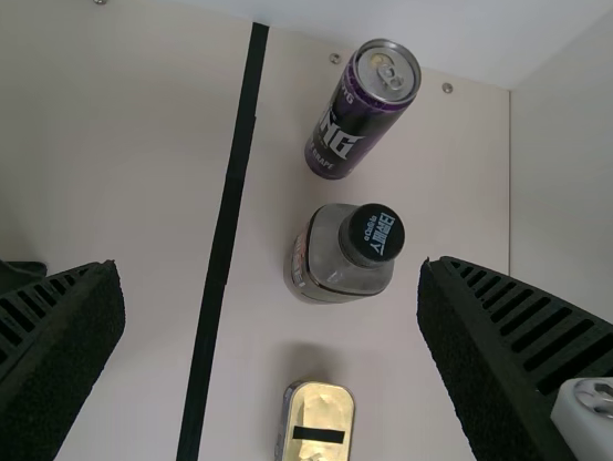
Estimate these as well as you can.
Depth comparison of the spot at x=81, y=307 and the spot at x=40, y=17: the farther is the spot at x=40, y=17.
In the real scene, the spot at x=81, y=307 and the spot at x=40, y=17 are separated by 468 mm, point to point.
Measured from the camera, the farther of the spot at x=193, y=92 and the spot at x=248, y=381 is the spot at x=193, y=92.
